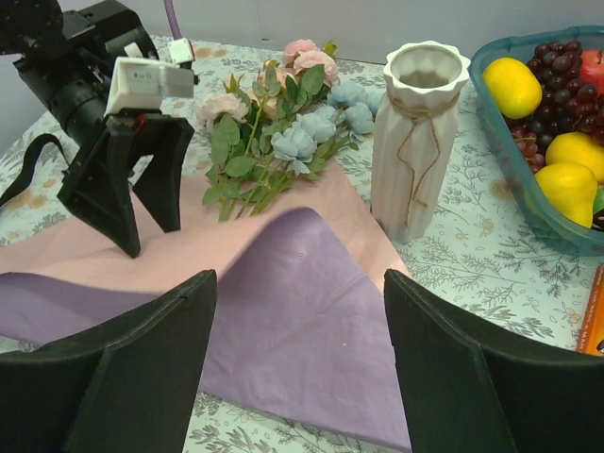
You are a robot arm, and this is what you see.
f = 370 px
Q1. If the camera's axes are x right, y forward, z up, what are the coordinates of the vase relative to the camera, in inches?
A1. (4.5, 13.4, 5.7)

